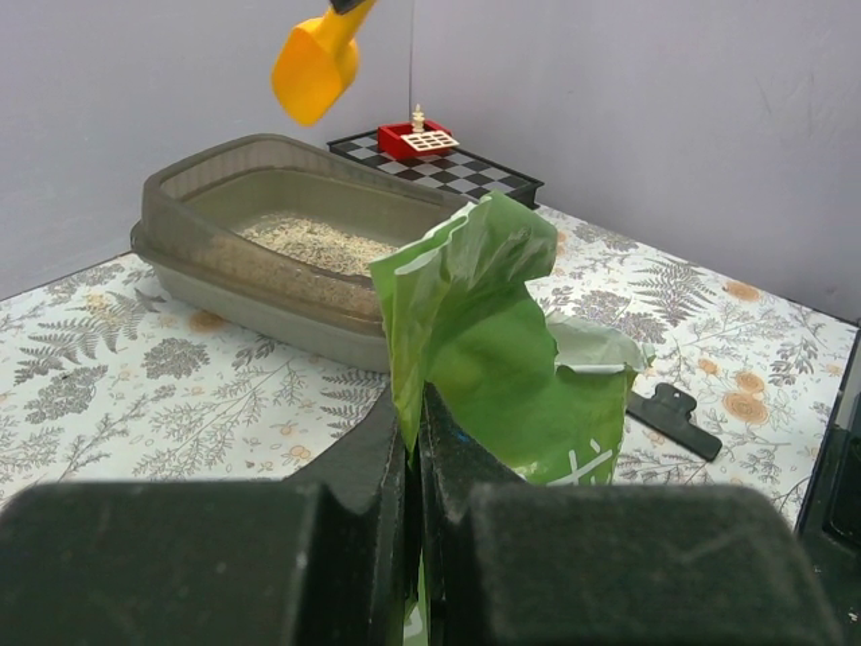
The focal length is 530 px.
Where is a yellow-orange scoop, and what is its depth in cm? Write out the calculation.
Location: (315, 67)
Edges: (290, 37), (355, 72)
Apparent size = √((355 − 290)² + (72 − 37)²) = 74 px
Physical size ≈ 5.6 cm
Distance from the camera = focal length × physical size ÷ apparent size = 530 × 5.6 ÷ 74 = 40.1 cm
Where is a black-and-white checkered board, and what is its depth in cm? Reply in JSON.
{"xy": [464, 174], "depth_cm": 78.1}
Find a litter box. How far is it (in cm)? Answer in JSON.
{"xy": [276, 281], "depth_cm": 46.2}
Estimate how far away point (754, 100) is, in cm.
61.3
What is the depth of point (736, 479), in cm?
42.3
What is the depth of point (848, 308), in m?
0.645
